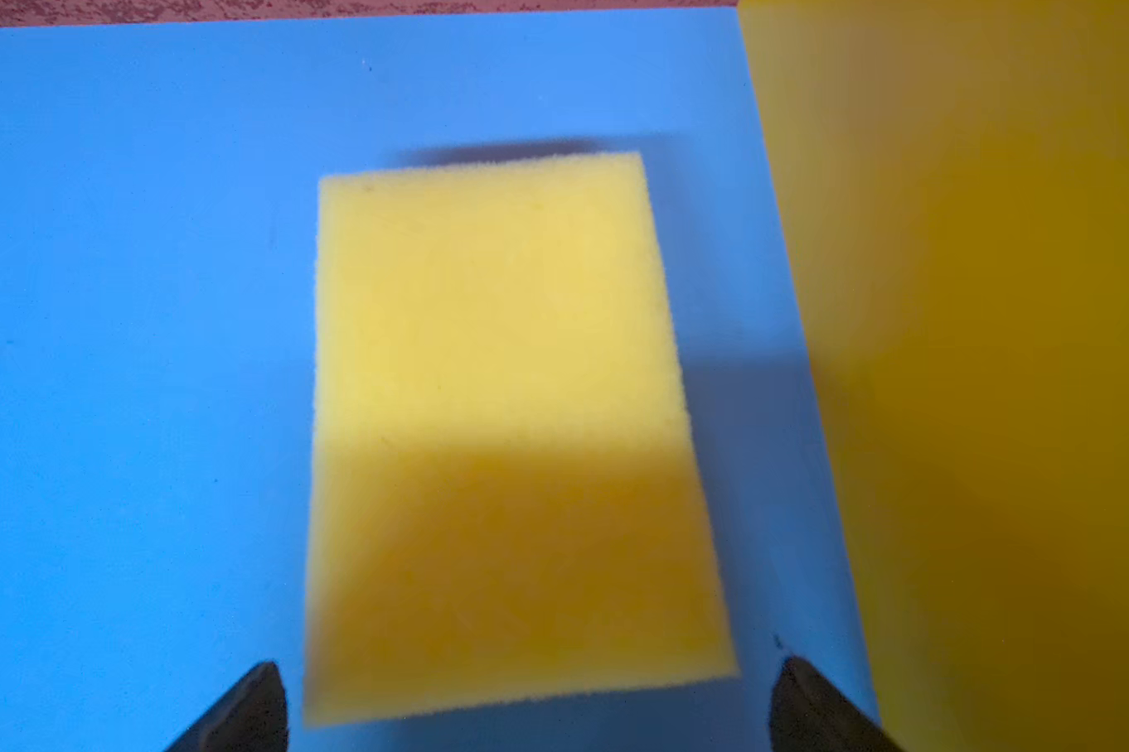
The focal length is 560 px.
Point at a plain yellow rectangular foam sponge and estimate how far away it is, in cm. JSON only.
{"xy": [516, 570], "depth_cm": 9.5}
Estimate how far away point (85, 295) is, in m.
0.144
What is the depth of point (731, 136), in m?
0.160
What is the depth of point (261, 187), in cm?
15.4
